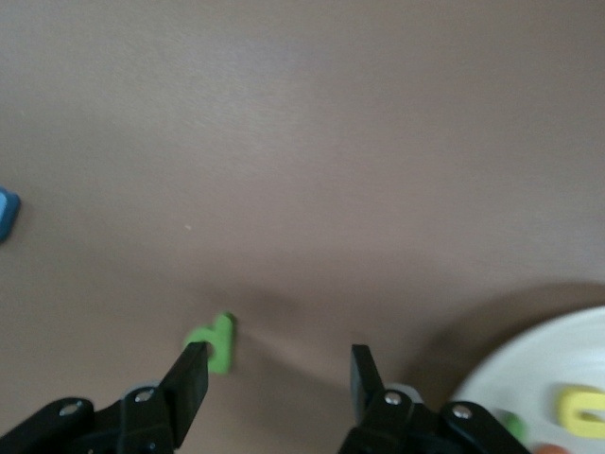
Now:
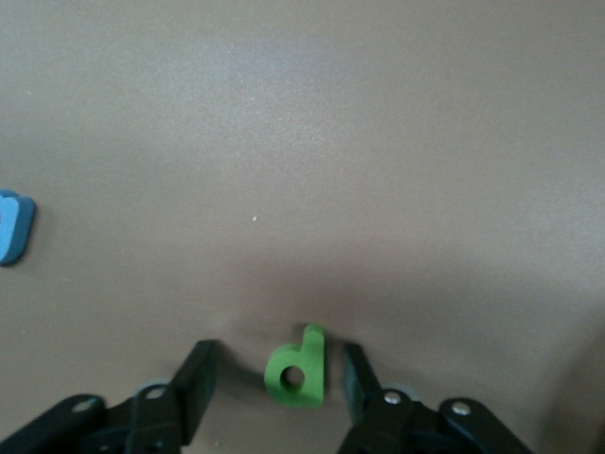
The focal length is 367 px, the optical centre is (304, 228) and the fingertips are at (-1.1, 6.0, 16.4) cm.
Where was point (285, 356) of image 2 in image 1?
[201, 333]
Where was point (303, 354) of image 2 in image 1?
[215, 332]
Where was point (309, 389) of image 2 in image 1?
[217, 359]
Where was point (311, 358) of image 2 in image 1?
[220, 336]
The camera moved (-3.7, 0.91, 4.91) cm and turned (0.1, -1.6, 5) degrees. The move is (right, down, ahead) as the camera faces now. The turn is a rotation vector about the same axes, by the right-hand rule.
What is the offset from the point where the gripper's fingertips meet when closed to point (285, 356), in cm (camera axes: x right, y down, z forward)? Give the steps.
Same point in image 1: (201, 333)
Lens distortion: small
Corrected for the turn = (201, 333) rotated by (-0.1, 1.6, -5) degrees = (221, 341)
Shift in x = 221 - 285 = -64 px
Pixels from centre = 221 - 304 = -83 px
Depth = (focal length · move right - pixels from centre · move ahead) / shift = (367 · (-3.7) - (-83) · 4.91) / (-64) = (-1357.9 - (-407.53)) / (-64) = -950.37 / (-64) = 14.8 cm
Right of the camera = (x - centre x) · depth / focal length = (285 - 304) · 14.8 / 367 = -0.8 cm
Down from the camera = (y - centre y) · depth / focal length = (356 - 228) · 14.8 / 367 = 5.2 cm
From the fingertips = (right, down, depth) - fingertips = (-0.8, 5.2, 14.8) - (-1.1, 6.0, 16.4) = (0.3, -0.8, -1.6) cm
Is that point where the fingertips would close? yes
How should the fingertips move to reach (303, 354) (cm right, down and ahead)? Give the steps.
Same point in image 1: (215, 332)
Lens distortion: small
Corrected for the turn = (215, 332) rotated by (-0.1, 1.6, -5) degrees = (235, 339)
Shift in x = 235 - 303 = -68 px
Pixels from centre = 235 - 304 = -69 px
Depth = (focal length · move right - pixels from centre · move ahead) / shift = (367 · (-3.7) - (-69) · 4.91) / (-68) = (-1357.9 - (-338.79)) / (-68) = -1019.11 / (-68) = 15.0 cm
Right of the camera = (x - centre x) · depth / focal length = (303 - 304) · 15.0 / 367 = 0.0 cm
Down from the camera = (y - centre y) · depth / focal length = (354 - 228) · 15.0 / 367 = 5.1 cm
From the fingertips = (right, down, depth) - fingertips = (0.0, 5.1, 15.0) - (-1.1, 6.0, 16.4) = (1.1, -0.9, -1.4) cm
Is that point where the fingertips would close? yes
